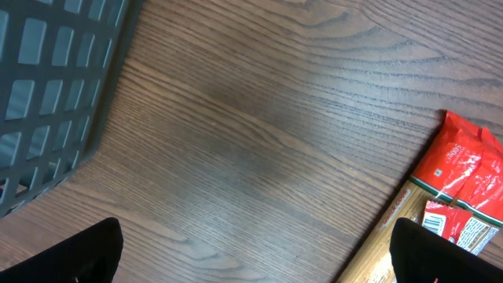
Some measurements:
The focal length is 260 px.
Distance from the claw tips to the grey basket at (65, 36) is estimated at 175 millimetres.
